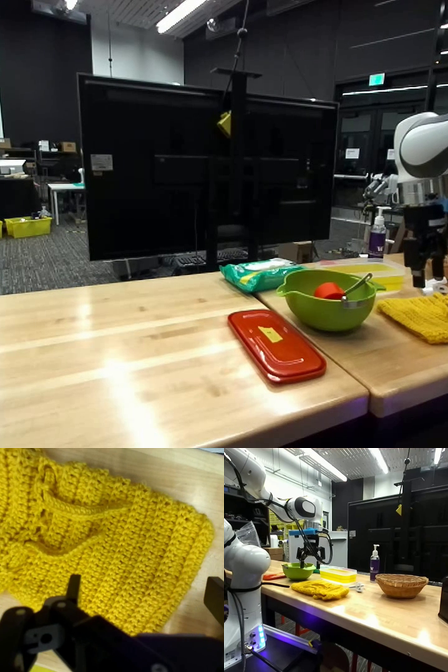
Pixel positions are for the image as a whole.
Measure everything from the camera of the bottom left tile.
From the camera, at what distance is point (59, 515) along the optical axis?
22.7 centimetres

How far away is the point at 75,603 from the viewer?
12.5 centimetres

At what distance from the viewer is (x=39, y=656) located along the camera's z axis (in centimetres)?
27.9

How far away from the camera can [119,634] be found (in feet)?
0.288

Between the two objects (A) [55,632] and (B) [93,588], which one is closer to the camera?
(A) [55,632]

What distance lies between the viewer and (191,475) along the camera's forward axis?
24.5cm

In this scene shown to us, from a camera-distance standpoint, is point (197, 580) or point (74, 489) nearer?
point (74, 489)

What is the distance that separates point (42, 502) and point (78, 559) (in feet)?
0.222

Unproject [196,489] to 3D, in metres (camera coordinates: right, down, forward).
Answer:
(0.090, -0.075, 0.248)

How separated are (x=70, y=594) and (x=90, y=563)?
110 millimetres

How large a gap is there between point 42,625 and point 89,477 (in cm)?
15.7

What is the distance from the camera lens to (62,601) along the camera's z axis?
4.59 inches

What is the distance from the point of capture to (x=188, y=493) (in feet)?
0.814

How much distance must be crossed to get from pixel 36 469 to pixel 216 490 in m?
0.188

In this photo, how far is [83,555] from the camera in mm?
236

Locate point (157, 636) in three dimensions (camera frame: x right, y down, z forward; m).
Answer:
(0.019, 0.033, 0.098)

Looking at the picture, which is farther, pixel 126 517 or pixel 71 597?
pixel 126 517
